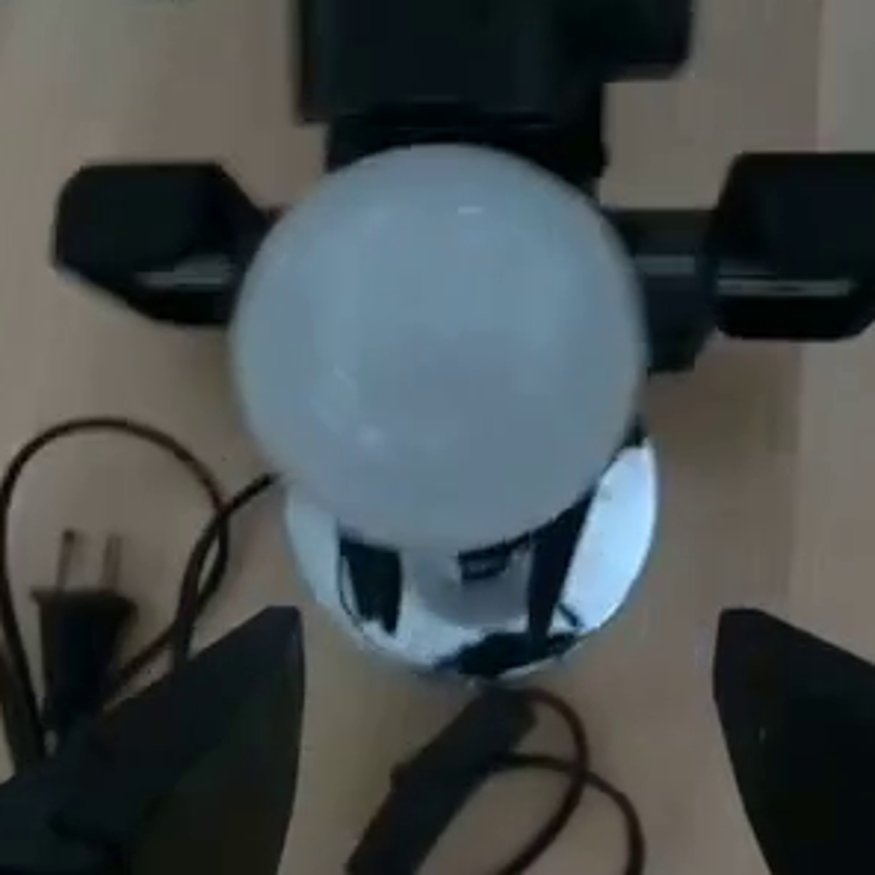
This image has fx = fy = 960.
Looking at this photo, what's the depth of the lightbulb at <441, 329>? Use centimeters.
About 12.1 centimeters.
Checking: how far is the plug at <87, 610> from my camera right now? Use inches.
About 10.6 inches.
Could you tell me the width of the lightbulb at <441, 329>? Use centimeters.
About 5.5 centimeters.
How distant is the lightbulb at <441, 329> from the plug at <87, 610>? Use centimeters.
About 18.5 centimeters.
